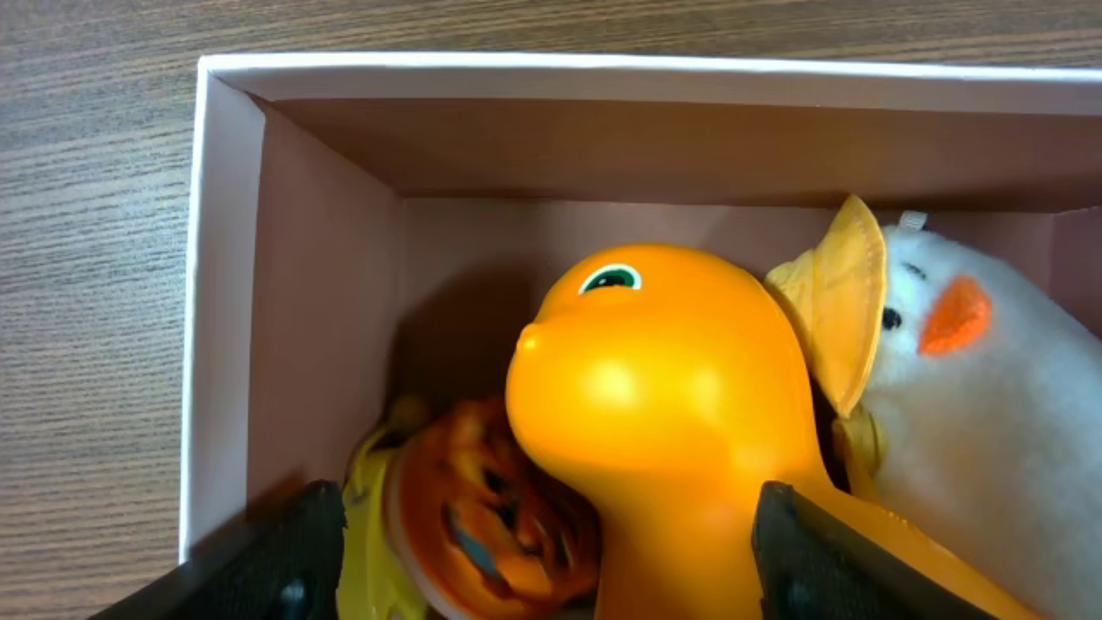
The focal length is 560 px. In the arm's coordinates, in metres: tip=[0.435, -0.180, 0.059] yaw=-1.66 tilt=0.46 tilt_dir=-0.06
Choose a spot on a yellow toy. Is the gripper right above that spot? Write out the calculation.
Yellow toy: pixel (660, 390)
Going straight down, the gripper lands at: (548, 481)
Gap right in the picture ≈ 0.020 m
Gap up in the picture ≈ 0.020 m
Picture right, in the arm's axes = (cos(yaw), sin(yaw)) = (cos(-1.66), sin(-1.66)) = (-0.089, -0.996)
Picture up, in the arm's axes = (-sin(yaw), cos(yaw)) = (0.996, -0.089)
Move = gap right · picture right + gap up · picture up = 0.020 · (-0.089, -0.996) + 0.020 · (0.996, -0.089) = (0.018, -0.022) m
New position = tip + move = (0.435, -0.180) + (0.018, -0.022) = (0.453, -0.202) m
Length of the move = √(0.018² + (-0.022)²) = 0.028 m
Lined up (within 0.02 m)? 0.028 ≥ 0.02, so no
